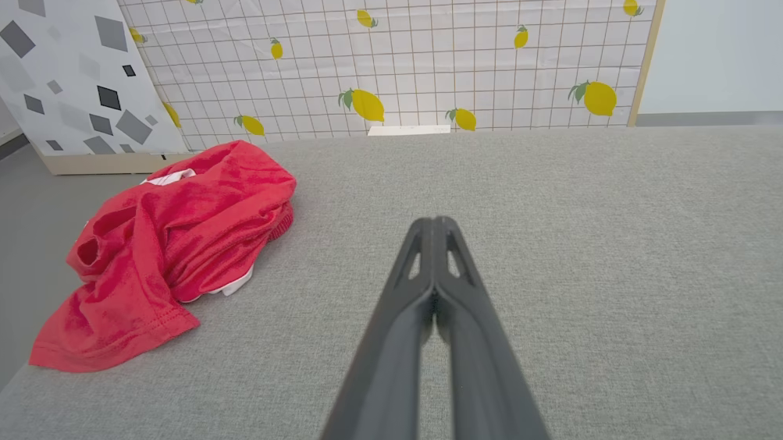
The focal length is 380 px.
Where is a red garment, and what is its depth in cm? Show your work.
Pixel: (172, 240)
Opposite edges: (98, 211), (192, 299)
Size in pixels = √((192 − 98)² + (299 − 211)²) = 129 px
Actual size ≈ 9.5 cm
Distance from the camera = focal length × actual size / size in pixels = 380 × 9.5 / 129 = 28.0 cm
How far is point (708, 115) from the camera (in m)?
1.057
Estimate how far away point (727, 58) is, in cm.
96.1
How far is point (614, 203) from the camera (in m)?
0.339
